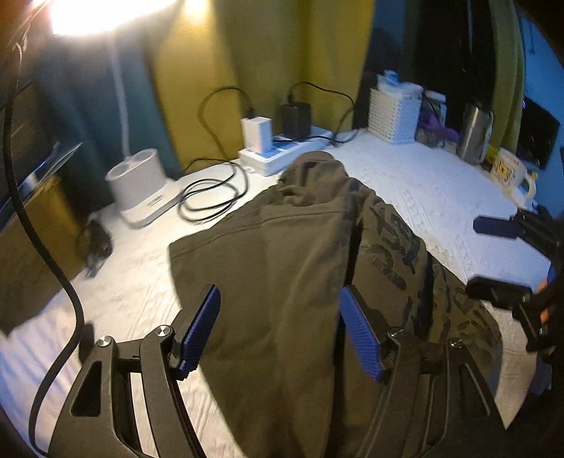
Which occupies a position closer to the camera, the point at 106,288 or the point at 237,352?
the point at 237,352

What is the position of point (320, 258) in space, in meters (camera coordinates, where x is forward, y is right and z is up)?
(0.171, 0.033, -0.021)

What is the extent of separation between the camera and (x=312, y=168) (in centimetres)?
24.6

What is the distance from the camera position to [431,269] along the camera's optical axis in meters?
0.185

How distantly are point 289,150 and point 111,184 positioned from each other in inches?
11.69

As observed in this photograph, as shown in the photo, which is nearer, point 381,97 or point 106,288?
point 106,288

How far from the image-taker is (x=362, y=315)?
84 millimetres

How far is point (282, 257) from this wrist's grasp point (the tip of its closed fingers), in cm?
6.8

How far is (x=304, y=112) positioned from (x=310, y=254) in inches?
11.20

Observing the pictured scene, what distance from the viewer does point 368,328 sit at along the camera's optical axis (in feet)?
0.249

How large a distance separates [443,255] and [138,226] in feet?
1.379

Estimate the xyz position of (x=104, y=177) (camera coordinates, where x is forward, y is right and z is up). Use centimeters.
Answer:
(26.5, -29.1, 9.2)

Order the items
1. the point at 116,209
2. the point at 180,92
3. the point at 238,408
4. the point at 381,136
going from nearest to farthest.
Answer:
the point at 238,408 < the point at 180,92 < the point at 116,209 < the point at 381,136

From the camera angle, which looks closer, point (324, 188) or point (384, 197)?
point (324, 188)

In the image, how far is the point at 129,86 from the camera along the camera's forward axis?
0.634 feet

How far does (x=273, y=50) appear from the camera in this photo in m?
0.266

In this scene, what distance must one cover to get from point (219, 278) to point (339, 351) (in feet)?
0.419

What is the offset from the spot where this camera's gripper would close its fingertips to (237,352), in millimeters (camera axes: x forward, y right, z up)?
(20, -33, -60)

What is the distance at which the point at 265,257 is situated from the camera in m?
0.213

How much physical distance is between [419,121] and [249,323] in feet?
1.978

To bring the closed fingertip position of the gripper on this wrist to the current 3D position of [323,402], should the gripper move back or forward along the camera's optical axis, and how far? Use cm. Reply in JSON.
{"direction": "back", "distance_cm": 2.1}

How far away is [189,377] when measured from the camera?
0.142 m

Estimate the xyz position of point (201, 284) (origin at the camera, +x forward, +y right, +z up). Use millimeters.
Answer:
(195, -75, -50)

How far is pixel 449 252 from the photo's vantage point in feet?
0.720

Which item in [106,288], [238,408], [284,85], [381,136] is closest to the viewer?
[238,408]

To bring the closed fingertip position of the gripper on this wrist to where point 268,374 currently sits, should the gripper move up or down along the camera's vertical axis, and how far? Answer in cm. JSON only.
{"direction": "down", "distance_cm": 7.1}

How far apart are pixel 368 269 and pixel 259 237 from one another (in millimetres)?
119
